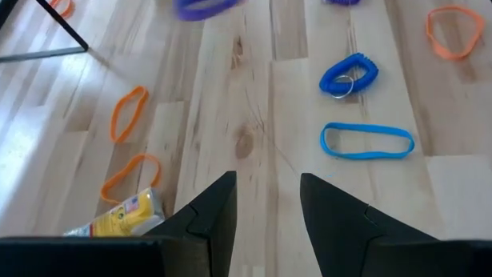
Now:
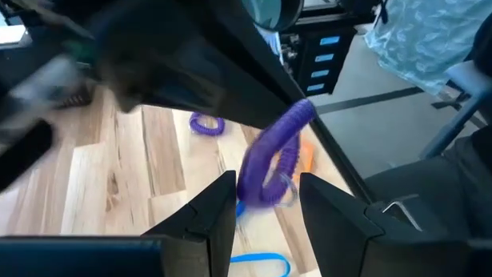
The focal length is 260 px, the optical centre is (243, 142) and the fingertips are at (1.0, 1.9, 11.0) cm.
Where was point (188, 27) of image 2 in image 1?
out of view
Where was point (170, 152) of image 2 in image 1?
[296, 21]
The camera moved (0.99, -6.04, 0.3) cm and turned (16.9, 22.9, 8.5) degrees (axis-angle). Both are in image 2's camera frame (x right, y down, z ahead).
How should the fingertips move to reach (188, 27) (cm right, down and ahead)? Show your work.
Same point in image 1: out of view, so can't triangulate
Estimated depth ~ 9.1 cm
Right of the camera = (x - centre x) * depth / focal length = (188 - 243) * 9.1 / 260 = -1.9 cm
Down from the camera = (y - centre y) * depth / focal length = (27 - 142) * 9.1 / 260 = -4.0 cm
Offset = (right, down, depth) - fingertips = (-1.9, -4.0, 9.1) - (1.0, 1.9, 11.0) = (-2.9, -5.9, -1.9) cm
Is that point where the fingertips would close? no
